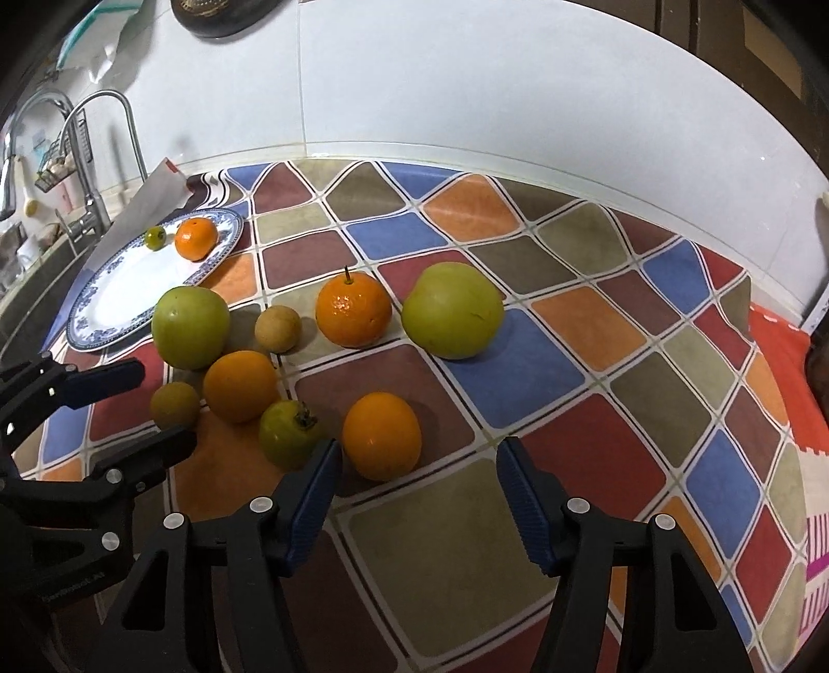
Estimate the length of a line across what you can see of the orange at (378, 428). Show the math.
True size: about 3.5 cm
Edges: (367, 394), (396, 477)
Apparent size = sqrt((396 - 367)^2 + (477 - 394)^2) = 88 px
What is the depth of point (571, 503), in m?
0.07
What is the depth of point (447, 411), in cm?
15.1
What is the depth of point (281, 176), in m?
0.30
